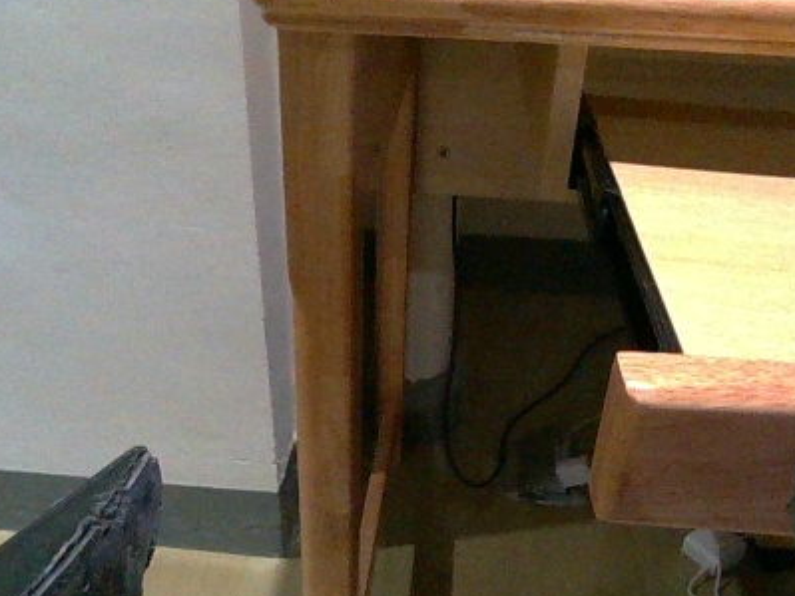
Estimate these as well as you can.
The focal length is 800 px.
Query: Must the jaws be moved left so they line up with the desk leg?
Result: yep
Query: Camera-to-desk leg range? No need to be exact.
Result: 0.37 m
